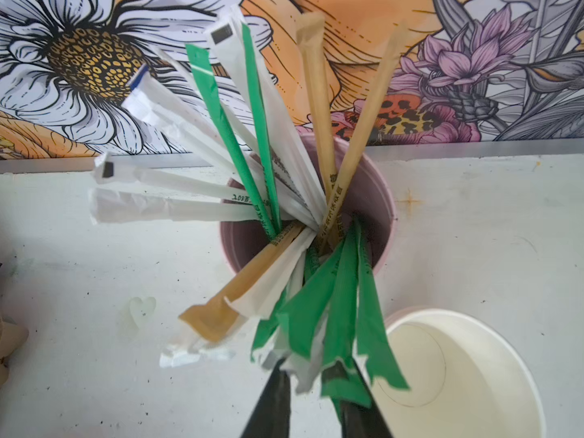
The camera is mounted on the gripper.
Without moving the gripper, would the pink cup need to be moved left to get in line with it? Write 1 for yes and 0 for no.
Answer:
0
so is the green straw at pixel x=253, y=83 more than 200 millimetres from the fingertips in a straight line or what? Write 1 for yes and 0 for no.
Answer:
0
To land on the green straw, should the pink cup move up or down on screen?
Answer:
up
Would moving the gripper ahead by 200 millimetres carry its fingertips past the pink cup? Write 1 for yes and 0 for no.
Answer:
1
